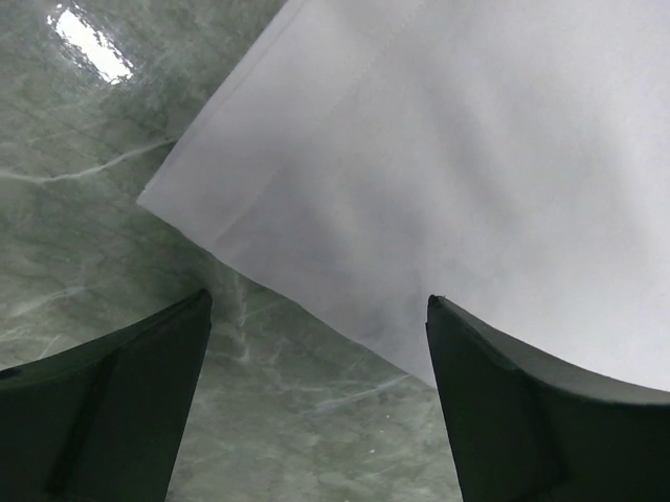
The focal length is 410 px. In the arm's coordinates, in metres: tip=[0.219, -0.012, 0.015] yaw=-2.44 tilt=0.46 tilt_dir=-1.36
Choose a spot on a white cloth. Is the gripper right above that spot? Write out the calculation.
White cloth: pixel (396, 152)
Going straight down, the gripper lands at: (312, 288)
Offset right in the image ≈ 0.029 m
Offset up in the image ≈ 0.051 m
Image right, in the arm's axes = (cos(yaw), sin(yaw)) = (cos(-2.44), sin(-2.44)) = (-0.764, -0.645)
Image up, in the arm's axes = (-sin(yaw), cos(yaw)) = (0.645, -0.764)
Move = offset right * image right + offset up * image up = 0.029 * (-0.764, -0.645) + 0.051 * (0.645, -0.764) = (0.011, -0.058) m
New position = tip + move = (0.219, -0.012) + (0.011, -0.058) = (0.230, -0.070) m
Length of the move = sqrt(0.011^2 + (-0.058)^2) = 0.059 m
Lined up (within 0.02 m)? 0.059 >= 0.02, so no
